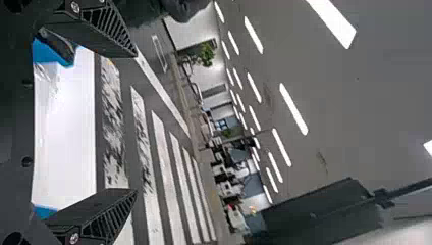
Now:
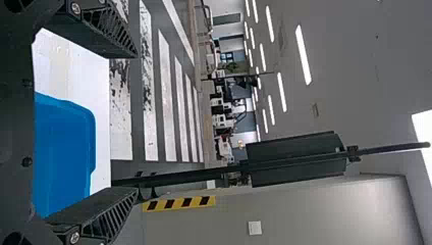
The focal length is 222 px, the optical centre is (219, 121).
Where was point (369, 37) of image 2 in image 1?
[350, 80]
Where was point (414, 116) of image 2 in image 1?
[426, 145]
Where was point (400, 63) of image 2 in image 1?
[389, 97]
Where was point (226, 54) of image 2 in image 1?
[219, 122]
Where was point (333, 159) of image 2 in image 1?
[364, 210]
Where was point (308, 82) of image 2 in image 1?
[305, 132]
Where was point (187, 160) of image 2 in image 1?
[199, 241]
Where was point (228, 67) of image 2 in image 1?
[223, 133]
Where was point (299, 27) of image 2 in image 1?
[281, 84]
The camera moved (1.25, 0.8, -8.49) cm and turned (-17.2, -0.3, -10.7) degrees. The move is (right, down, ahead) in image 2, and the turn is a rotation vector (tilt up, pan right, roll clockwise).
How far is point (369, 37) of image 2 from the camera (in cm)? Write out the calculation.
In image 1: (350, 80)
Lens distortion: small
Corrected for the turn = (350, 80) rotated by (17.2, 0.3, 10.7) degrees = (376, 34)
Parallax in x = 376 - 369 = 7 px, too small to triangulate
Depth by eye ≈ 250.0 cm
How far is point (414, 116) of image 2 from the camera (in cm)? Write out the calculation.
In image 1: (426, 145)
Lens distortion: small
Corrected for the turn = (426, 145) rotated by (17.2, 0.3, 10.7) degrees = (424, 116)
Parallax in x = 424 - 414 = 10 px
Pixels from centre = 424 - 219 = 205 px
Depth = (focal length · move right - pixels from centre · move ahead) / parallax = (222 · 1.25 - 205 · (-8.49)) / 10 = (277.5 - (-1740.45)) / 10 = 2017.95 / 10 = 201.8 cm
